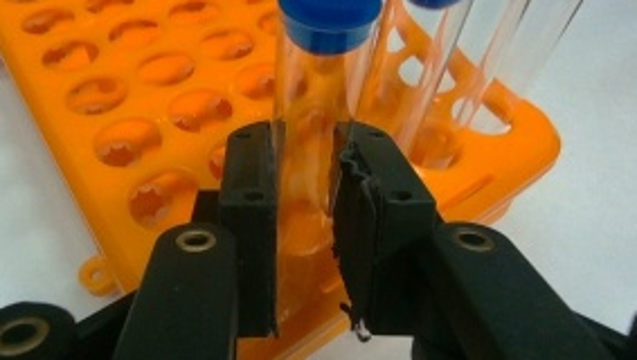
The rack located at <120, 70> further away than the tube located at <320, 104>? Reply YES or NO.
YES.
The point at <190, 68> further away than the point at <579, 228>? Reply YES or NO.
NO.
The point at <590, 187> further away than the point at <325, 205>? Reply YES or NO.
YES.
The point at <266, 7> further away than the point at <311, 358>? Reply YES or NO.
YES.
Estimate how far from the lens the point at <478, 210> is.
13 cm.
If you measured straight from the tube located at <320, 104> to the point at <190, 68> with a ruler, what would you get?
10 cm.
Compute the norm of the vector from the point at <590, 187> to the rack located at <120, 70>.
18 cm.
